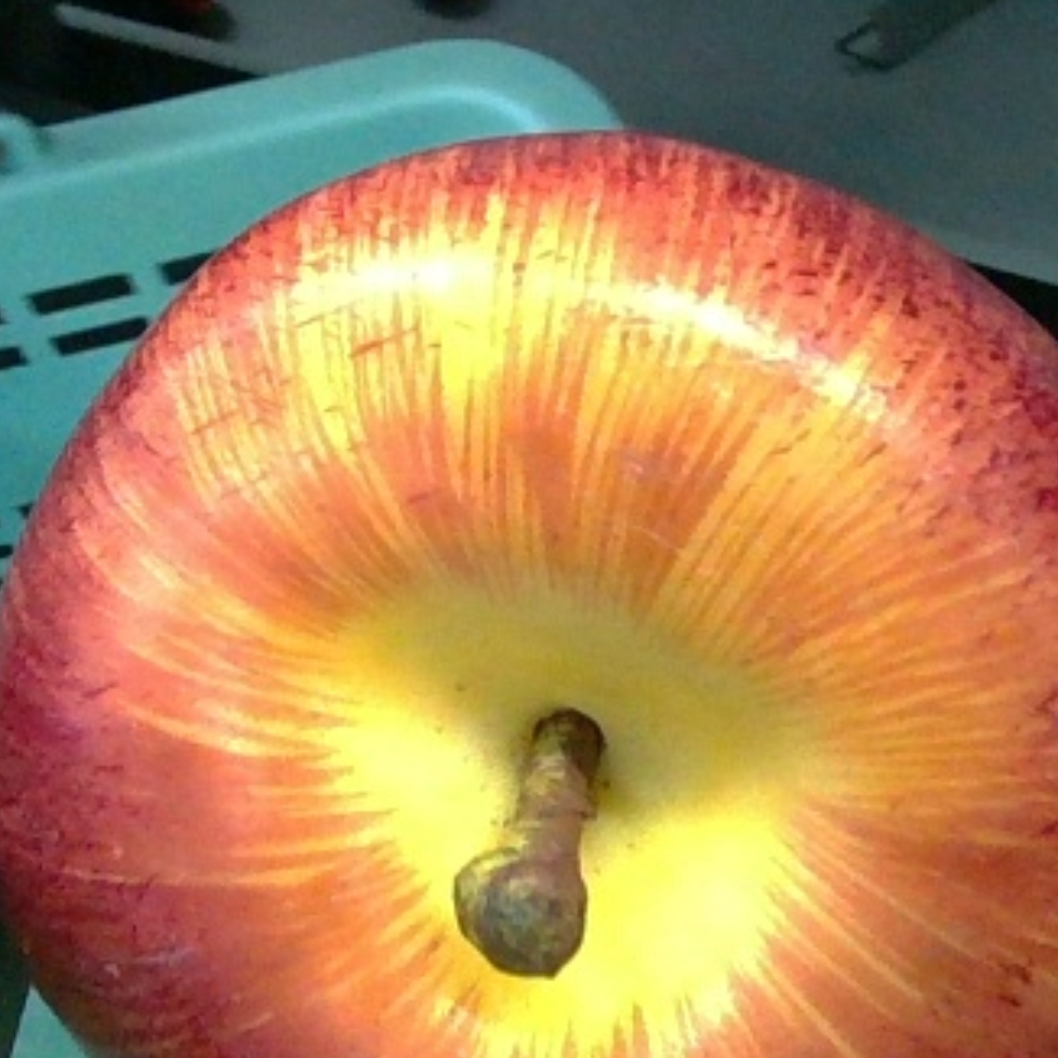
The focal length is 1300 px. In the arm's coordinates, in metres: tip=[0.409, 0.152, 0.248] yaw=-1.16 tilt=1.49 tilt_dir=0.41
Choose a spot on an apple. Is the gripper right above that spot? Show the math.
Apple: pixel (598, 647)
Spot straight below the gripper: (581, 629)
Gap right in the picture ≈ -0.002 m
Gap up in the picture ≈ -0.024 m
Picture right, in the arm's axes = (cos(yaw), sin(yaw)) = (cos(-1.16), sin(-1.16)) = (0.399, -0.917)
Picture up, in the arm's axes = (-sin(yaw), cos(yaw)) = (0.917, 0.399)
Move = gap right × picture right + gap up × picture up = -0.002 × (0.399, -0.917) + (-0.024) × (0.917, 0.399) = (-0.023, -0.008) m
Target = tip + move = (0.409, 0.152) + (-0.023, -0.008) = (0.386, 0.144) m
Length of the move = √((-0.023)² + (-0.008)²) = 0.024 m
Lined up (within 0.02 m)? 0.024 ≥ 0.02, so no
